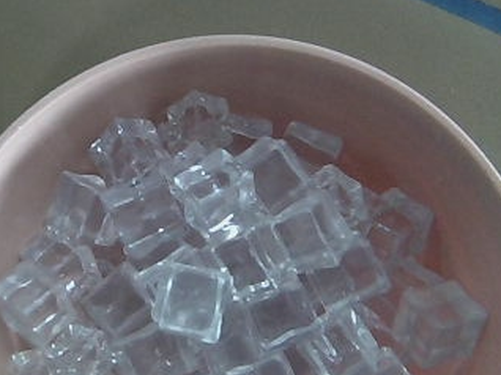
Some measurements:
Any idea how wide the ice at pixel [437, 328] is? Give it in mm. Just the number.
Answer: 32
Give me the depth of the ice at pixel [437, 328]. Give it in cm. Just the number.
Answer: 25.8
